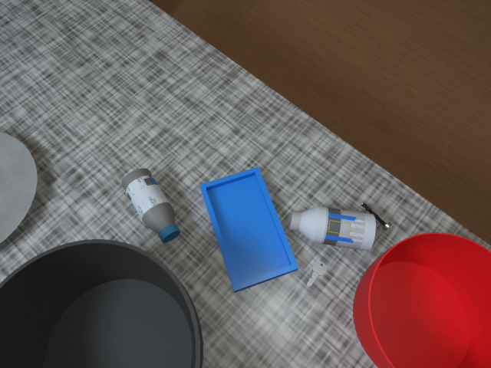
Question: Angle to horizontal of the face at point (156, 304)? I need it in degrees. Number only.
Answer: 0

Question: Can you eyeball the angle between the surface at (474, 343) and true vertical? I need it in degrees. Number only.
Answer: 16

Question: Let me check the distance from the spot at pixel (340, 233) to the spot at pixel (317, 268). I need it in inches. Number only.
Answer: 2.7

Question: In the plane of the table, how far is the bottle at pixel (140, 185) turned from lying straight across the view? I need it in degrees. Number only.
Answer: 56

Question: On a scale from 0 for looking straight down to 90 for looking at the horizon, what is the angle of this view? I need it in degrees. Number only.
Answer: 23

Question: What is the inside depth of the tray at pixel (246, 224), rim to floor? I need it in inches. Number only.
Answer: 0.5

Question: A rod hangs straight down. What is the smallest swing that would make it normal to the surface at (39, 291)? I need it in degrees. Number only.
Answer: 82

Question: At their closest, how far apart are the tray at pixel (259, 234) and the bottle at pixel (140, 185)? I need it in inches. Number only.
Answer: 1.9

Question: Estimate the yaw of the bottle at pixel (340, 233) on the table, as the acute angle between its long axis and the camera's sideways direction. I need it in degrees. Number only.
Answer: 10

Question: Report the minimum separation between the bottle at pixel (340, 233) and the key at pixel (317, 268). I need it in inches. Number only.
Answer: 1.0

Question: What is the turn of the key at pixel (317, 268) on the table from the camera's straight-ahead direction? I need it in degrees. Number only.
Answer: 38

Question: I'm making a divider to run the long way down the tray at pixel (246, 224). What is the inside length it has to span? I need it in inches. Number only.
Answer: 6.2

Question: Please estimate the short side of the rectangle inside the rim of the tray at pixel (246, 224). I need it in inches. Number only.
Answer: 3.3

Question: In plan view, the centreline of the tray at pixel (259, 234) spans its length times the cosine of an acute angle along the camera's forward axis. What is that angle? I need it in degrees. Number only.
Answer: 19

